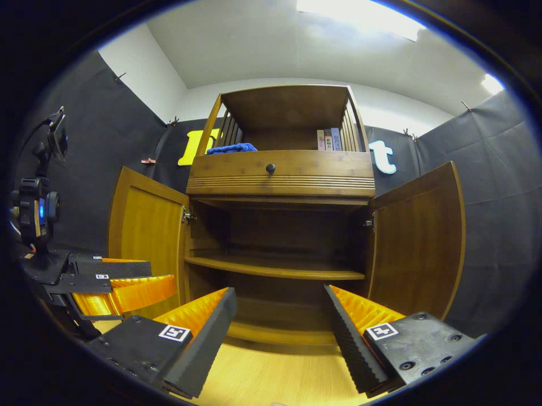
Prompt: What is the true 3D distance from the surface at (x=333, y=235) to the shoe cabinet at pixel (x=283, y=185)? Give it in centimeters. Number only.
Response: 38.3

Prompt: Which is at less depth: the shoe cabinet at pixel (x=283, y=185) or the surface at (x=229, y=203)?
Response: shoe cabinet at pixel (x=283, y=185)

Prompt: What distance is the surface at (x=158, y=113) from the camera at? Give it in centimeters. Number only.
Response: 141.1

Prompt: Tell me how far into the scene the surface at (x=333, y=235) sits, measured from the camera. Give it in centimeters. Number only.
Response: 70.5

